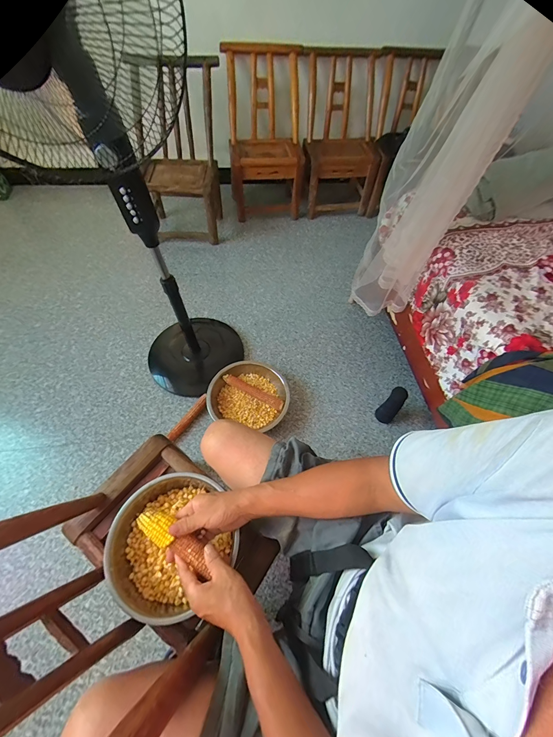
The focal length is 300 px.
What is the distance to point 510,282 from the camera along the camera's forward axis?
75.4 centimetres

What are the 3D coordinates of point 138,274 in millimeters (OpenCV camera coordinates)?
(-646, -440, 1382)

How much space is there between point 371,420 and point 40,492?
1.075 m

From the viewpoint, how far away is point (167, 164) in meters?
1.355

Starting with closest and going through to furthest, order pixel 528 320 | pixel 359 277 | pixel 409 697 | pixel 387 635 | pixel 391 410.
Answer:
pixel 409 697 < pixel 387 635 < pixel 528 320 < pixel 391 410 < pixel 359 277

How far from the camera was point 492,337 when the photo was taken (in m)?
0.690

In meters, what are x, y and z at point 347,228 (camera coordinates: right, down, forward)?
(0.398, -0.780, 1.645)

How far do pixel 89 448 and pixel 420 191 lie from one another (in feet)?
4.373

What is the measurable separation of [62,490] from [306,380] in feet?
2.820

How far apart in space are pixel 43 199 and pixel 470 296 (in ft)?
7.028

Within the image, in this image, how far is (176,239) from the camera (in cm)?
149.1

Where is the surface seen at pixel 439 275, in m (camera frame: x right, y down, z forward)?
(0.462, -0.264, 0.838)

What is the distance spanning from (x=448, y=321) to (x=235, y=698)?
0.868 meters

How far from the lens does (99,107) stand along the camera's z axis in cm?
52.0

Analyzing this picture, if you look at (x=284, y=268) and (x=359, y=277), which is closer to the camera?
(x=359, y=277)

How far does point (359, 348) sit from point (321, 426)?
1.297 feet

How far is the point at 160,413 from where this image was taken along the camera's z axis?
3.379 feet

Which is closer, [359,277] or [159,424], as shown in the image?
[159,424]

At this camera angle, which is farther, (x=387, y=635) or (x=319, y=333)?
(x=319, y=333)

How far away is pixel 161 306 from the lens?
1.277 meters

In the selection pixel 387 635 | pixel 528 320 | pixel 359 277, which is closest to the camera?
pixel 387 635

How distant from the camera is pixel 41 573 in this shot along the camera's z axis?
77.9 centimetres

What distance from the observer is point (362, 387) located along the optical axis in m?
1.132
